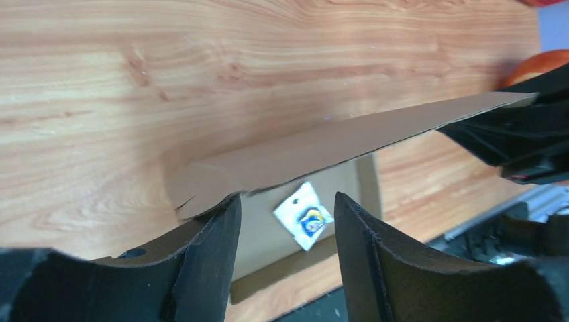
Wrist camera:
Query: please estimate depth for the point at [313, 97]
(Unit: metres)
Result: approx. 0.349m
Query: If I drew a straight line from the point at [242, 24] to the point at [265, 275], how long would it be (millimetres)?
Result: approx. 271mm
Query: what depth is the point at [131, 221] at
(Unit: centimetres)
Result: approx. 26.0cm
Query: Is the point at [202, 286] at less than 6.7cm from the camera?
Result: no
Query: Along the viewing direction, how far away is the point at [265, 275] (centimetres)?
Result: approx. 31.5cm
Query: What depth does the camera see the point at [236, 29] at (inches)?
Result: approx. 12.0in
